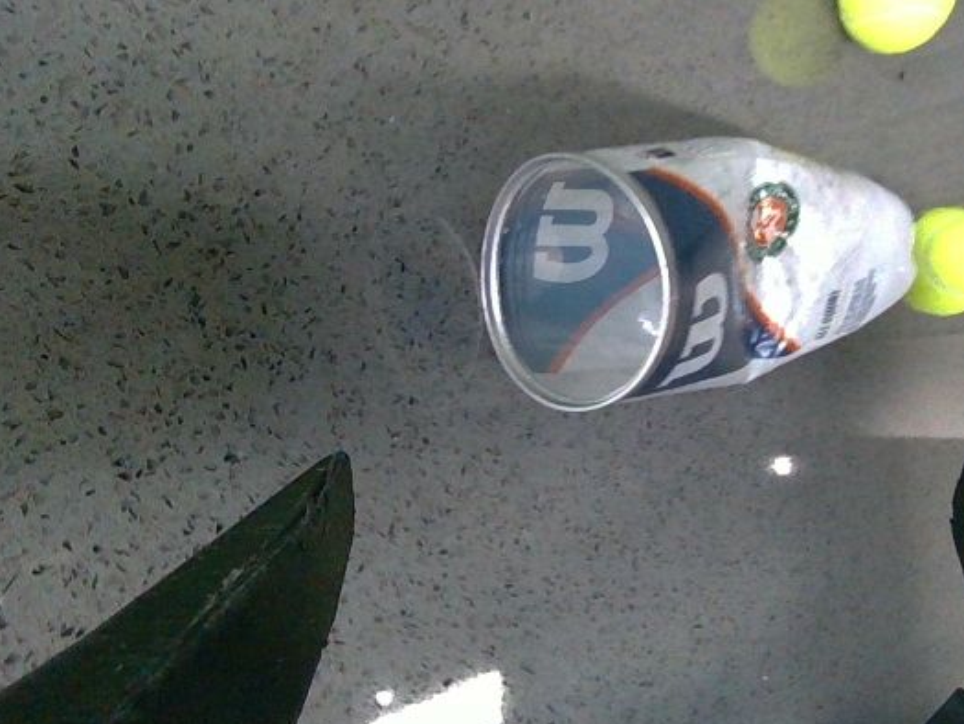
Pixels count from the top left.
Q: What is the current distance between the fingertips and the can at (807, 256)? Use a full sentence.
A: From the fingertips, the distance to the can comes to 166 millimetres.
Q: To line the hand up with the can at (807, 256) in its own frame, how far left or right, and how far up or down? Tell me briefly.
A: Shift 68 millimetres right and 31 millimetres down.
